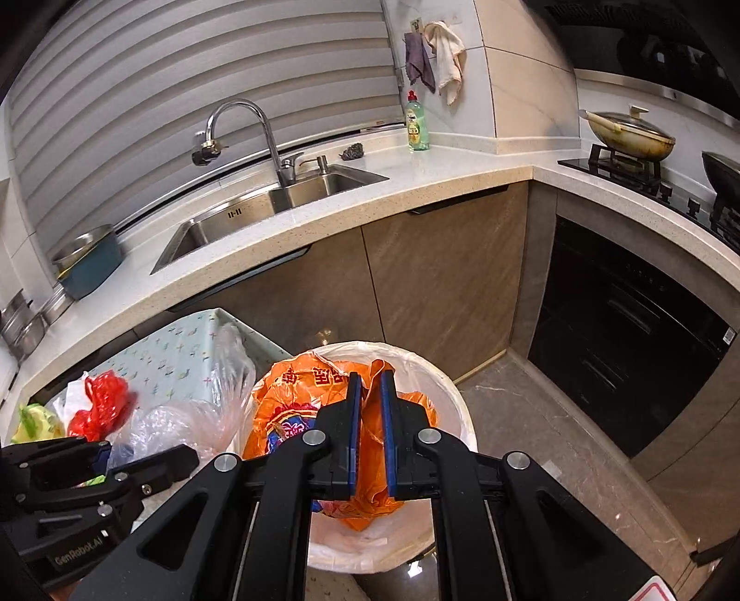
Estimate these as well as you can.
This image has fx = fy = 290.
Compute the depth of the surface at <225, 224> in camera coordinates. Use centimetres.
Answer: 82.5 cm from the camera.
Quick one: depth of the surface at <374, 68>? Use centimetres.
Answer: 82.6 cm from the camera.
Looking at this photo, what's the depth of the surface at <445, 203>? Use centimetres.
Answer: 56.5 cm.
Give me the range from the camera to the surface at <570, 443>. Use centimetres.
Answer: Estimated at 75.2 cm.
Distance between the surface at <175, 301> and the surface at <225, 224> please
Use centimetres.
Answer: Roughly 49.7 cm in a straight line.
